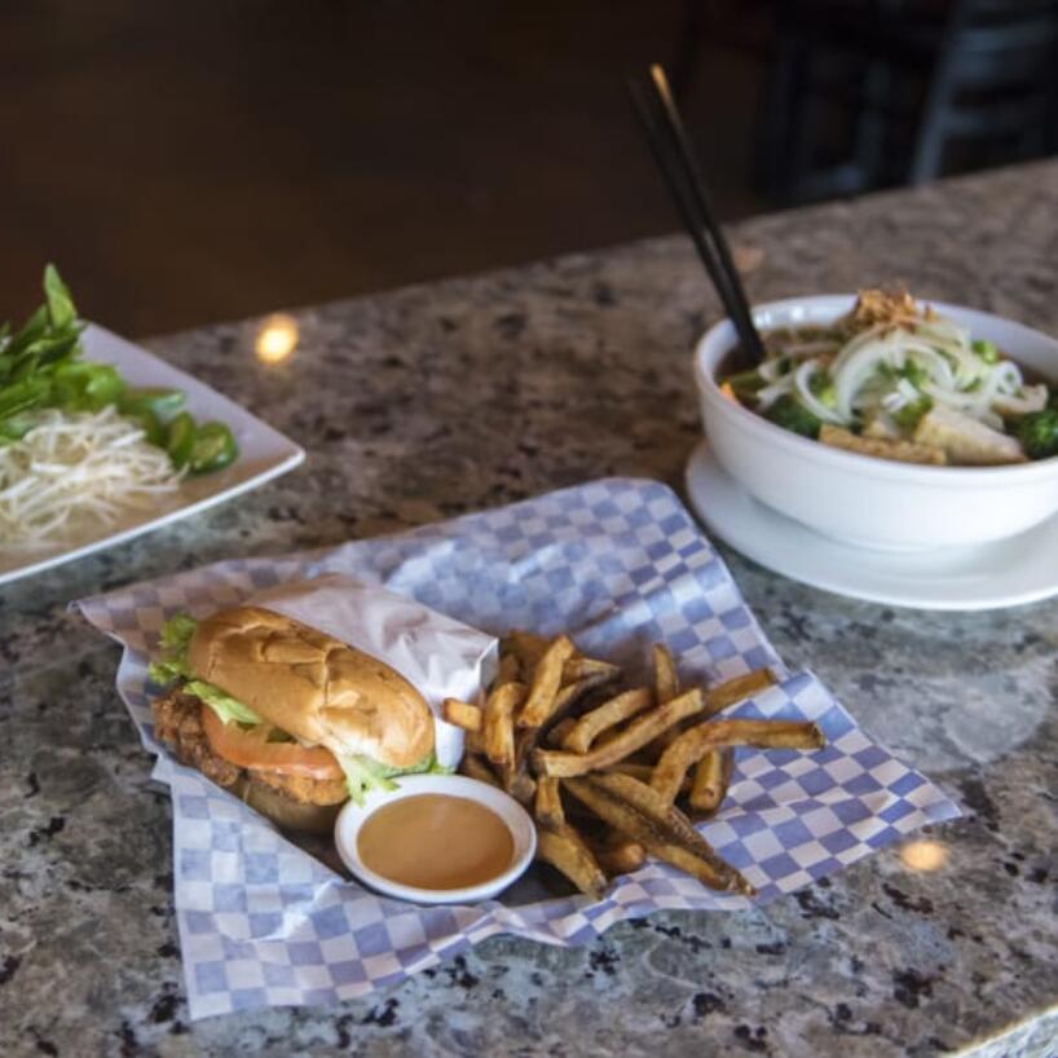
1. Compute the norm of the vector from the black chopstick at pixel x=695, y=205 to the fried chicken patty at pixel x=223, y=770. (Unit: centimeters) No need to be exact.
About 43 cm.
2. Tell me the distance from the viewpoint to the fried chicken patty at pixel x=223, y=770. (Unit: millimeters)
Its depth is about 972 mm.
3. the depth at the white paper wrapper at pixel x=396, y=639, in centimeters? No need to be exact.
About 99 cm from the camera.
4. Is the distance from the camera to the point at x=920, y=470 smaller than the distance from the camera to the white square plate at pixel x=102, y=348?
Yes
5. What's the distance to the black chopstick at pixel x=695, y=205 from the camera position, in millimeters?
Approximately 1216 mm.
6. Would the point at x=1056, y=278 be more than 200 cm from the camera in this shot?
No
